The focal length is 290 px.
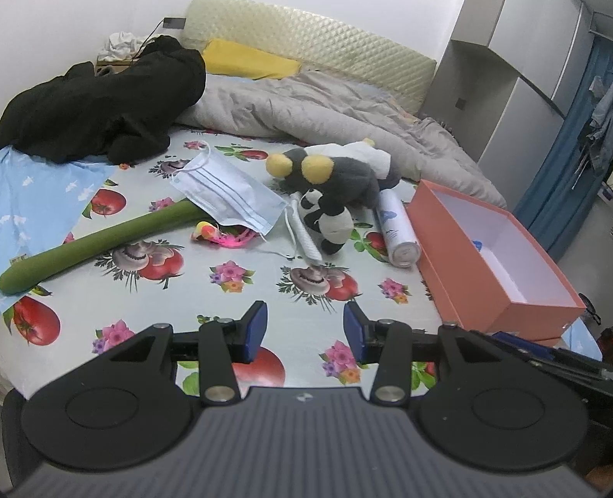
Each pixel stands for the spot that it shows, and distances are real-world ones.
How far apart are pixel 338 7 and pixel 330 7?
60 mm

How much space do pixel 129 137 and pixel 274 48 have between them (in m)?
1.616

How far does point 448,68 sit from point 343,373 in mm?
2348

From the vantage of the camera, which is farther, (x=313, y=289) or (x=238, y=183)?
(x=238, y=183)

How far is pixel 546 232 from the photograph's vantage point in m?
1.773

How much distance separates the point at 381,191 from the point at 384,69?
1.644 metres

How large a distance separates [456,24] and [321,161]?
2.160 metres

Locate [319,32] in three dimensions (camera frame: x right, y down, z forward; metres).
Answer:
(0.093, -1.472, 1.563)

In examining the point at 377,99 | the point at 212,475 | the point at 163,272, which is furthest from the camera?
the point at 377,99

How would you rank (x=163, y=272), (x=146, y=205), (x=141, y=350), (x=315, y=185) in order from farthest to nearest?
(x=315, y=185), (x=146, y=205), (x=163, y=272), (x=141, y=350)

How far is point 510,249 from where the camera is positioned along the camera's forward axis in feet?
1.970

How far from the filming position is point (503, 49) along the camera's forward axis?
1.203 meters

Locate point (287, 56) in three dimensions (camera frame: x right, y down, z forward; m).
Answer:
(-0.133, -1.317, 1.655)

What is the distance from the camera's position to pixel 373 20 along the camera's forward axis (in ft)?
5.072

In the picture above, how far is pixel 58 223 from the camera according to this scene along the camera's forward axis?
1.052 ft

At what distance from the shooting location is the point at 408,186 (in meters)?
0.748

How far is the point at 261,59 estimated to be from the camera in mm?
1542

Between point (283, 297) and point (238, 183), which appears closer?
point (283, 297)

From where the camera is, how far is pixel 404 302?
1.410 ft

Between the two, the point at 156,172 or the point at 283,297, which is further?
the point at 156,172

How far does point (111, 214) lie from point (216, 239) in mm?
187

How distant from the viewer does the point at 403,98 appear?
1.862m

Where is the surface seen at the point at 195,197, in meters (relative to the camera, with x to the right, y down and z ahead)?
(-0.171, -0.079, 0.418)
